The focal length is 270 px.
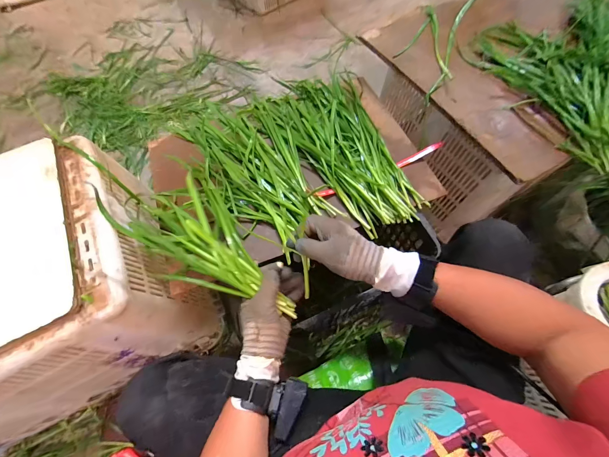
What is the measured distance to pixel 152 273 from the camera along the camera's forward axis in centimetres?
49.8

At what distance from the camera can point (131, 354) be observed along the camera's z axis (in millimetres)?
518

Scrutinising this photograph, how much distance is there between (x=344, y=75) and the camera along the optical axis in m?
0.697

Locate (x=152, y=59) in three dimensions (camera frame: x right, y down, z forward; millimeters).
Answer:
(-676, -752, 1220)

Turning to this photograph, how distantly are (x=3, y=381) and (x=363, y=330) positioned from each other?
2.144 ft

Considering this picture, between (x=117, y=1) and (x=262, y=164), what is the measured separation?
5.581 ft

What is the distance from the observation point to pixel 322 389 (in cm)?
45.6

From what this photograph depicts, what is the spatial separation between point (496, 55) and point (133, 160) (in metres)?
1.100

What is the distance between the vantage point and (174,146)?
2.037ft

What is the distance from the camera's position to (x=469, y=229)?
1.366 ft

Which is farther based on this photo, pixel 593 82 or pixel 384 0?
pixel 384 0

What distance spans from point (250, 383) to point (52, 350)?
0.938ft

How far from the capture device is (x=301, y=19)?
4.149 feet

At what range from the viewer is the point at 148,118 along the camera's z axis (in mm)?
1040

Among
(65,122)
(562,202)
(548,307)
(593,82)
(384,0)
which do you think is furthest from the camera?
(384,0)

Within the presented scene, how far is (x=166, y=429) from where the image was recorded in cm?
34.5

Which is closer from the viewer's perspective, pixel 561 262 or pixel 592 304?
pixel 592 304

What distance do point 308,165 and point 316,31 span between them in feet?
3.253

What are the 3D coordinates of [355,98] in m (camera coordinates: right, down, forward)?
(0.121, -0.306, 0.642)

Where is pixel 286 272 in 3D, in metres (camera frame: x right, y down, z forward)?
(-0.028, 0.068, 0.422)

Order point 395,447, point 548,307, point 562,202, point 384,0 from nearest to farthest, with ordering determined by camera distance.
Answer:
point 395,447 → point 548,307 → point 562,202 → point 384,0

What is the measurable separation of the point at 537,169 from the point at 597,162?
8.8 centimetres
